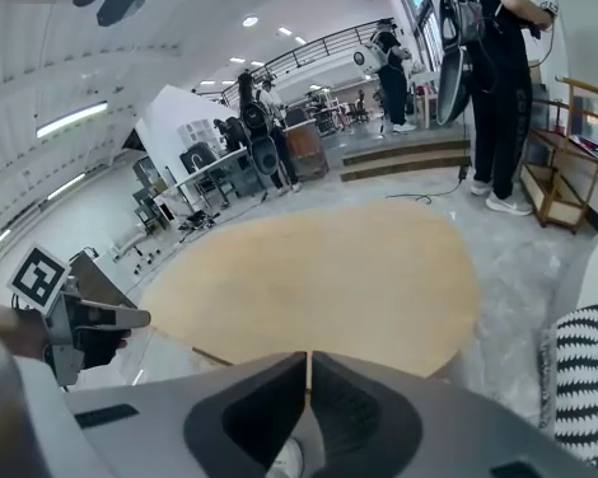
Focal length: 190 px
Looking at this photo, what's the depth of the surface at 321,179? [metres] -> 2.54 m
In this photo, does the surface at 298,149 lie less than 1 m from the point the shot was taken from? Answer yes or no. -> no
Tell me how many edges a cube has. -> A cube has 12 edges.
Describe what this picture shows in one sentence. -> A gripper camera looks across a bare, light wooden surface in a large white room, with another hand-held gripper at the left and several people standing in the background.
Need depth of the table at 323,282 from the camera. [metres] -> 0.33 m
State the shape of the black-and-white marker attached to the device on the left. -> The marker is square.
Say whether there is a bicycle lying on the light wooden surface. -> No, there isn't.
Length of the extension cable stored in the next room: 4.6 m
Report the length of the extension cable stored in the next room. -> 4.6 m
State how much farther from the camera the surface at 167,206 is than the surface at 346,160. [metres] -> 1.49 m
